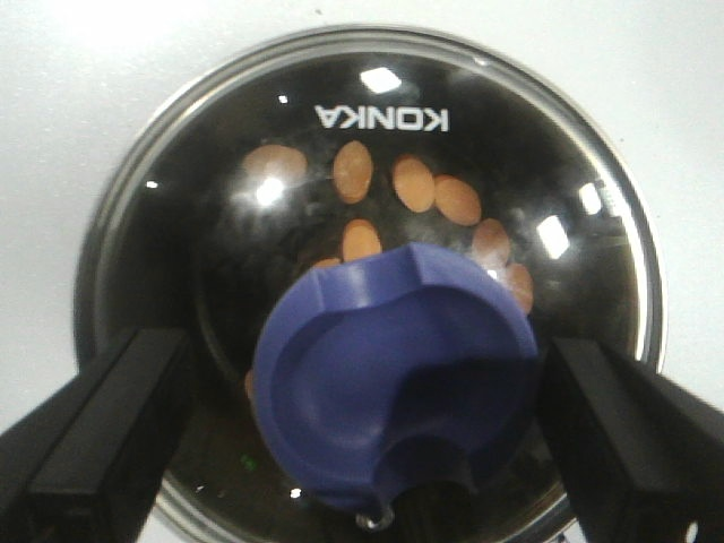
- the spot at pixel (69,387) camera range: 8.7 cm.
- point-to-point distance the spot at pixel (529,261)–the spot at pixel (69,387): 17.7 cm.
- depth of the spot at pixel (72,397): 8.5 cm.
- true distance the spot at pixel (62,391) to the spot at pixel (31,445): 1.2 cm.
- the spot at pixel (529,261) depth from viewpoint: 22.3 cm.
- est. distance the spot at pixel (542,242) to the spot at pixel (13,72): 23.1 cm.
- the spot at pixel (62,391) camera distance: 8.6 cm.
